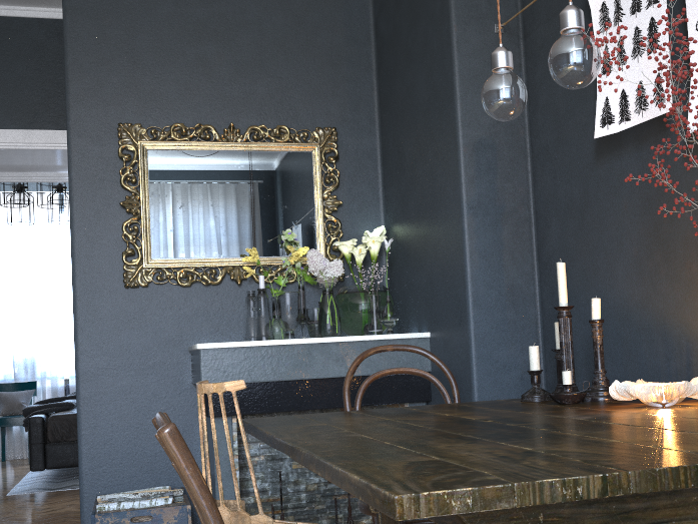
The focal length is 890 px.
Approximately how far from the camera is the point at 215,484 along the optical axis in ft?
11.9

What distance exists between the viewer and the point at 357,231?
4.47m

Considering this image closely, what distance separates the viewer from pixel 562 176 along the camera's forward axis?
3.26 meters

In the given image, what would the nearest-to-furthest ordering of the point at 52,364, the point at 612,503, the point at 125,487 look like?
the point at 612,503 < the point at 125,487 < the point at 52,364

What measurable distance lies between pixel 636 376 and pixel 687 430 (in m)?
1.28

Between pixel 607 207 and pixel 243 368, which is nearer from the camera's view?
pixel 607 207

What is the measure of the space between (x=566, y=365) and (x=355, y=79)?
7.97ft

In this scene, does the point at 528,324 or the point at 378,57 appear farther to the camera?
the point at 378,57

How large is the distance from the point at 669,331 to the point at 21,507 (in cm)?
481

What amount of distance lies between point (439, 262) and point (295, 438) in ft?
6.42

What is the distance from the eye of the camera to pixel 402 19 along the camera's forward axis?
13.6ft

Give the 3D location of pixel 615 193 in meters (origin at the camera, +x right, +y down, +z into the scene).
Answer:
(0.88, -0.23, 2.90)

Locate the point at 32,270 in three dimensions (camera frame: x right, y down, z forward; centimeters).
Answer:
(-331, 9, 953)

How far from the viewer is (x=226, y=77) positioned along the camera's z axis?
441cm

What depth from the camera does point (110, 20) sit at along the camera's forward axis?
4.31m

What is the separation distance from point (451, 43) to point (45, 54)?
112 inches

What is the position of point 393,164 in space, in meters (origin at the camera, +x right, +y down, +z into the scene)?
(0.22, -0.47, 4.34)

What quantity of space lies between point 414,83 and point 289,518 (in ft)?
6.90

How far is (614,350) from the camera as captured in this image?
2918 mm

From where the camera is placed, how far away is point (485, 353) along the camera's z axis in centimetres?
339

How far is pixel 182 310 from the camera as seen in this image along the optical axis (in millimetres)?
4231

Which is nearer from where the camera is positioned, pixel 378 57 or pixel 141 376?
pixel 141 376

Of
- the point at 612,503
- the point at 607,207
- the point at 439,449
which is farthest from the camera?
the point at 607,207
